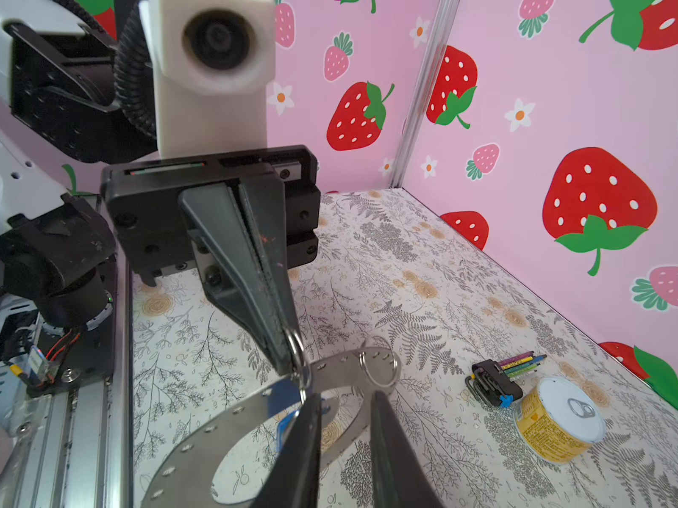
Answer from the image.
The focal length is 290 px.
Operator: I want the one farther from the camera, the spot at pixel 179,399 or the spot at pixel 316,69. Reply in plain English.
Robot: Looks like the spot at pixel 316,69.
Operator: How distant is the metal rail seen at 120,396 from the spot at pixel 130,147? Reply in plain English.
Robot: The distance is about 26.8 cm.
Operator: what depth is the metal rail seen at 120,396 at
Reply in plain English.
Robot: I'd estimate 32.4 cm.
